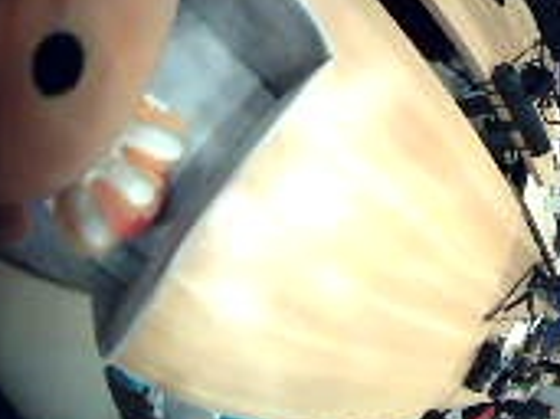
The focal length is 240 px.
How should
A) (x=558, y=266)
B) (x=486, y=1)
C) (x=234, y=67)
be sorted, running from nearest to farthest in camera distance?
1. (x=234, y=67)
2. (x=486, y=1)
3. (x=558, y=266)

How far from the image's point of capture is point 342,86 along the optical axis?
33.1 cm

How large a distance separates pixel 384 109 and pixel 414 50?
0.155m

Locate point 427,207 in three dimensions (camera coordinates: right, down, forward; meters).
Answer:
(0.269, 0.013, 0.419)

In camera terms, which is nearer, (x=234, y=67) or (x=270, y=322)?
(x=234, y=67)

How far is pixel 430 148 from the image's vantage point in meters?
0.399

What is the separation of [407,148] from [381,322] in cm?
32.2

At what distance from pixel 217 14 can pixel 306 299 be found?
392 mm

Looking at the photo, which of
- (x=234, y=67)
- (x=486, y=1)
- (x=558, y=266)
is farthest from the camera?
(x=558, y=266)

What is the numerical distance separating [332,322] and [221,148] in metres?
0.311

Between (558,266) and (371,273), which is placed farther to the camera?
(558,266)

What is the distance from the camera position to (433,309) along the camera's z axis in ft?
1.550

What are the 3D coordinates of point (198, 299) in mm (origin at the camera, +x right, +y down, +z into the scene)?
(-111, 123, 340)

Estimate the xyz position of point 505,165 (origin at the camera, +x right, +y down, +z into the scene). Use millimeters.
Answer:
(1624, -186, 1316)

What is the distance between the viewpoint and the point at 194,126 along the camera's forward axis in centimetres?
28.4

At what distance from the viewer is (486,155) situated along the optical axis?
0.453 meters

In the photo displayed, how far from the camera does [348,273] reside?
0.393 meters

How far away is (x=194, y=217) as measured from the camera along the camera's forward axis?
0.174 m

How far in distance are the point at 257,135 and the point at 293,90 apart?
6.8 centimetres

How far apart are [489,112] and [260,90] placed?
40.79 inches

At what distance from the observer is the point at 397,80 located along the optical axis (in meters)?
0.354

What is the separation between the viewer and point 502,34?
333 millimetres
